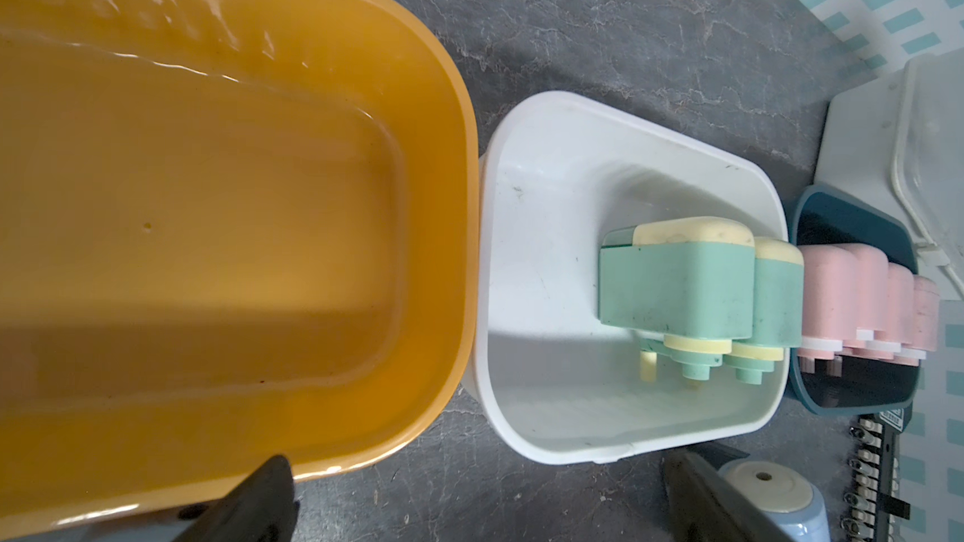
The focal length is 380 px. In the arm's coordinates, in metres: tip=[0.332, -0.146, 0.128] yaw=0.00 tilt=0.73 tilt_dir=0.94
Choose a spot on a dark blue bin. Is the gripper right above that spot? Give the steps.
Dark blue bin: at (829, 216)
Spot straight below the gripper: (413, 425)
Error right in the image ~ 0.398 m
Error up in the image ~ 0.115 m
Image right, in the arm's axes = (cos(yaw), sin(yaw)) = (cos(0.00), sin(0.00)) = (1.000, 0.000)
Image up, in the arm's axes = (-sin(yaw), cos(yaw)) = (0.000, 1.000)
Move = error right * image right + error up * image up = 0.398 * (1.000, 0.000) + 0.115 * (0.000, 1.000) = (0.398, 0.115) m
Goal = tip + move = (0.332, -0.146) + (0.398, 0.115) = (0.730, -0.031) m
Distance to move = sqrt(0.398**2 + 0.115**2) = 0.414 m
Lined up (within 0.02 m)? 0.414 >= 0.02, so no
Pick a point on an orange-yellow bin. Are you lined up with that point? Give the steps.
Orange-yellow bin: at (206, 148)
Spot straight below the gripper: (413, 425)
Error right in the image ~ -0.076 m
Error up in the image ~ 0.106 m
Image right, in the arm's axes = (cos(yaw), sin(yaw)) = (cos(0.00), sin(0.00)) = (1.000, 0.000)
Image up, in the arm's axes = (-sin(yaw), cos(yaw)) = (0.000, 1.000)
Move = error right * image right + error up * image up = -0.076 * (1.000, 0.000) + 0.106 * (0.000, 1.000) = (-0.076, 0.106) m
Goal = tip + move = (0.332, -0.146) + (-0.076, 0.106) = (0.256, -0.040) m
Distance to move = sqrt((-0.076)**2 + 0.106**2) = 0.130 m
Lined up (within 0.02 m)? 0.130 >= 0.02, so no
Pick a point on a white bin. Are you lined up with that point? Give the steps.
White bin: at (585, 170)
Spot straight below the gripper: (413, 425)
Error right in the image ~ 0.132 m
Error up in the image ~ 0.125 m
Image right, in the arm's axes = (cos(yaw), sin(yaw)) = (cos(0.00), sin(0.00)) = (1.000, 0.000)
Image up, in the arm's axes = (-sin(yaw), cos(yaw)) = (0.000, 1.000)
Move = error right * image right + error up * image up = 0.132 * (1.000, 0.000) + 0.125 * (0.000, 1.000) = (0.132, 0.125) m
Goal = tip + move = (0.332, -0.146) + (0.132, 0.125) = (0.464, -0.021) m
Distance to move = sqrt(0.132**2 + 0.125**2) = 0.182 m
Lined up (within 0.02 m)? 0.182 >= 0.02, so no
